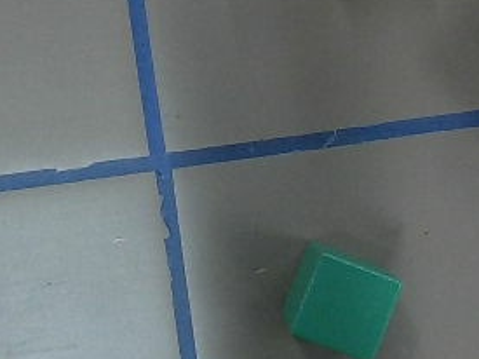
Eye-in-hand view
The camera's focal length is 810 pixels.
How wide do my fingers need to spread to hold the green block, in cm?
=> 5.5 cm
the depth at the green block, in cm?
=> 44.2 cm
